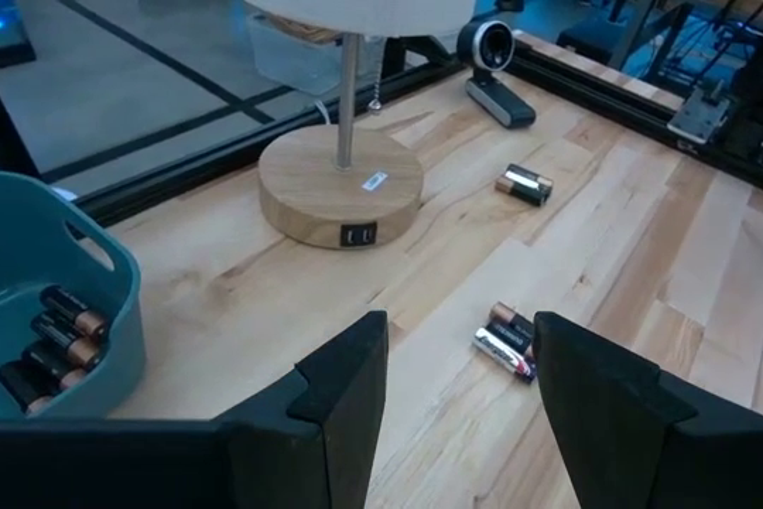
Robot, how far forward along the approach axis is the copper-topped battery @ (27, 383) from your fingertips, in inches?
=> 4.1 in
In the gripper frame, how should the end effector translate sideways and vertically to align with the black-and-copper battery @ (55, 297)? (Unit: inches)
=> 9.0 in left and 2.3 in down
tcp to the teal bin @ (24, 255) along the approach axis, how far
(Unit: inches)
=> 6.3 in
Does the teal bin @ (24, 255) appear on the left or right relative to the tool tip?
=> Left
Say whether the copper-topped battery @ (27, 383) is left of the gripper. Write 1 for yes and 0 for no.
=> 1
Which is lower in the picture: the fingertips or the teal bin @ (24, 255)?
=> The fingertips
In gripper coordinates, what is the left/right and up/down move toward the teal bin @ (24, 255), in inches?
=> 9.8 in left and 1.4 in down
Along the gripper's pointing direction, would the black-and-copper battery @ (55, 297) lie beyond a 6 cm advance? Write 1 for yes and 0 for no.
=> 1
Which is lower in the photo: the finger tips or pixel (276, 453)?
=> Pixel (276, 453)
